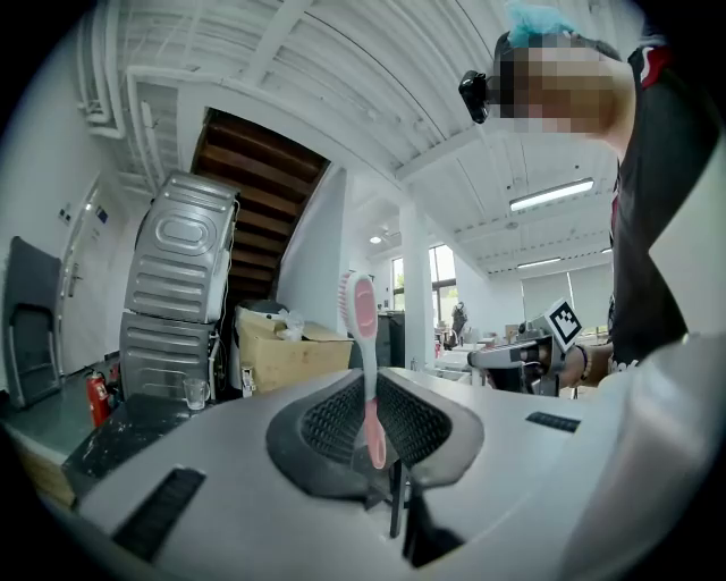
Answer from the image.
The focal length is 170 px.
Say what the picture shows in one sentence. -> A gripper holds a pink and white brush upright in a white-walled indoor space, with a cardboard box and silver metal units behind it and a person in dark clothing at the right.
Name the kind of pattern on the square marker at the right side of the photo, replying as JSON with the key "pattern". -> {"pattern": "black and white blocks"}
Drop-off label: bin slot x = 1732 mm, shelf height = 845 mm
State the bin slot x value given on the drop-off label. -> The bin slot x value is 1732 mm.
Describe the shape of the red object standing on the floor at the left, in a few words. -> An upright cylinder
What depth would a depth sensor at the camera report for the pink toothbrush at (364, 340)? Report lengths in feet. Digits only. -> 0.3
